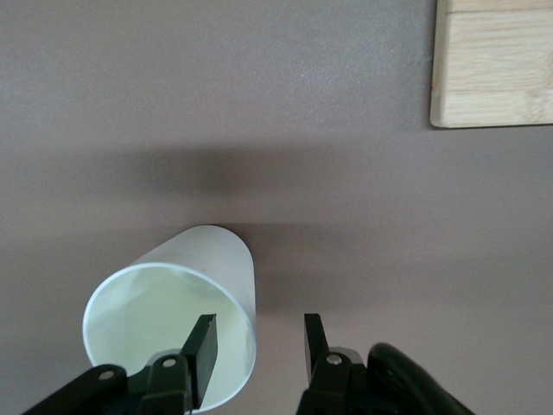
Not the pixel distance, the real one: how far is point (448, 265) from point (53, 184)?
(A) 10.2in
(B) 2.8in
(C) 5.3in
A
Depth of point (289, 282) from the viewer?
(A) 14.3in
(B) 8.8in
B
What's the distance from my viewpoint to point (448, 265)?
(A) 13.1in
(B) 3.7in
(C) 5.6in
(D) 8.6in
D
